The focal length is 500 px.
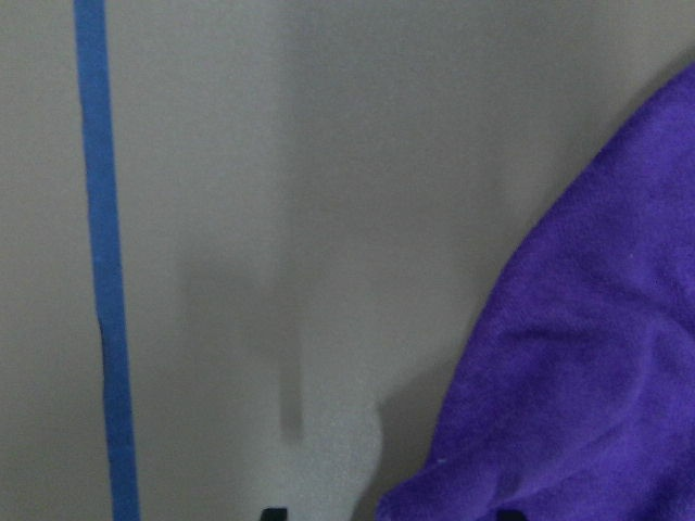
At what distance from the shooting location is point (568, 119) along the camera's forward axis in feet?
0.539

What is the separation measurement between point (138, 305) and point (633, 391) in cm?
16.6

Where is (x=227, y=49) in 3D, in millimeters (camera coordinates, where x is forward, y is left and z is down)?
(161, 39, -67)

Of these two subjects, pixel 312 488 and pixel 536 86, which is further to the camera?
pixel 312 488

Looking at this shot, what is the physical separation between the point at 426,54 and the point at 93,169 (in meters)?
0.115

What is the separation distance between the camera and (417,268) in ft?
0.563

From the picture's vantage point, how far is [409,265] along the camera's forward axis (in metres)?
0.171

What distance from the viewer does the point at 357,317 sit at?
0.174m

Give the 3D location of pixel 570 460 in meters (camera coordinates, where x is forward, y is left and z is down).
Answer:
(0.161, -0.071, 0.065)

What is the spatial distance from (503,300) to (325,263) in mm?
61

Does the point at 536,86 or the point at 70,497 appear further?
the point at 70,497

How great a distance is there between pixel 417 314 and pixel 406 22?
0.096 m

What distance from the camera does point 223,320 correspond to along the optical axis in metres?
0.174

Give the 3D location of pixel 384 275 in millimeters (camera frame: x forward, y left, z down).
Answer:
(172, -12, 6)

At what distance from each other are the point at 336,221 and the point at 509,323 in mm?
67

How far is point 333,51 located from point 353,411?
123mm

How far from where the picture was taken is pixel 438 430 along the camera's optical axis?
0.568 ft

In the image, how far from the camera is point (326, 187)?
16.7 cm

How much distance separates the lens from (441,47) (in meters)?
0.161

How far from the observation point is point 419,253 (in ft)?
0.560
